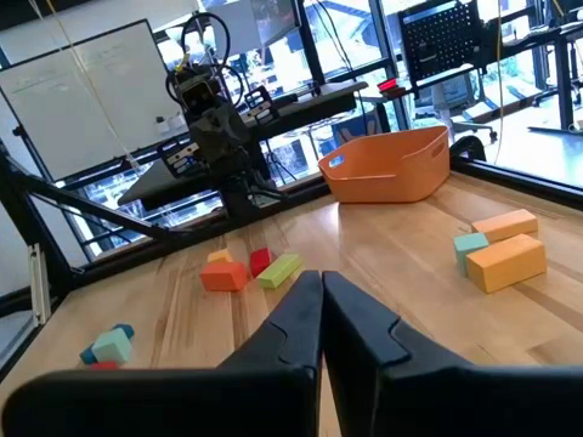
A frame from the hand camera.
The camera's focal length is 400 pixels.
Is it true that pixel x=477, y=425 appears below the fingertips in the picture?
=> yes
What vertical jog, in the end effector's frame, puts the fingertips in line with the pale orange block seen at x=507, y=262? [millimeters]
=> down by 104
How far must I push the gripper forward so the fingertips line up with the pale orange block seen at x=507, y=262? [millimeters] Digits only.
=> 221
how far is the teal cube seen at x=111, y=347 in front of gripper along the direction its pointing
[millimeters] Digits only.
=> 268
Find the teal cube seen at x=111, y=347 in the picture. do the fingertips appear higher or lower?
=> higher
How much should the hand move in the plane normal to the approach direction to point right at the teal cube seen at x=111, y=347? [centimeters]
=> left by 21.0 / down by 23.5
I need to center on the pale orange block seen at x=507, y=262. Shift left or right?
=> right
